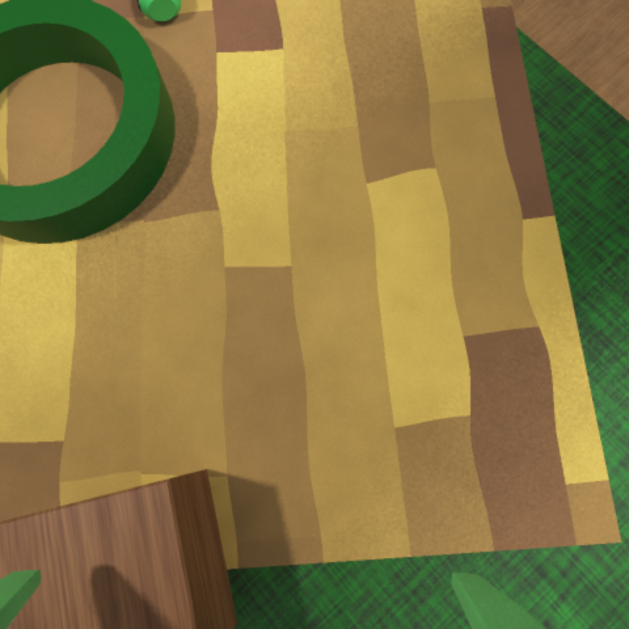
Along the approach axis only, how far from the fingertips to the block at column 121, row 560? The block at column 121, row 560: 1.8 cm.
Compute the distance along the gripper's forward axis from the finger tips to the spot at column 190, row 465. Estimated 7.7 cm.
Forward gap along the gripper's axis between gripper tips and the spot at column 185, row 267? The spot at column 185, row 267 is 10.3 cm ahead.
How far to the left or right of where the gripper is pointing is the block at column 121, row 560? Close to 3.6 cm left.
Should you shift left or right to be lined up with the spot at column 185, row 267? Left, that's it.
Does the spot at column 190, row 465 appear on the right-hand side relative to the gripper? no
